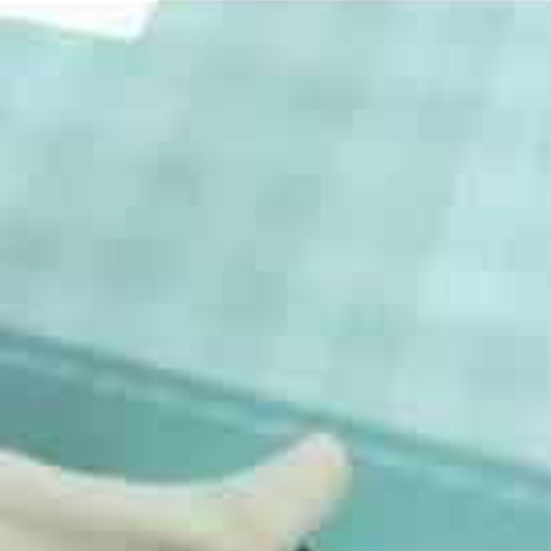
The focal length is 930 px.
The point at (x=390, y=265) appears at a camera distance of 58.8 cm.
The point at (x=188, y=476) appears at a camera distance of 54.5 cm.
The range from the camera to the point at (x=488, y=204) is 59.5 cm.
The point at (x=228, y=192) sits 62.4 cm from the camera.
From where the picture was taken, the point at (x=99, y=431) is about 56.6 cm away.
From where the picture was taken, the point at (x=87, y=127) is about 65.9 cm away.
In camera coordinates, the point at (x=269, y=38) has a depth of 66.7 cm.
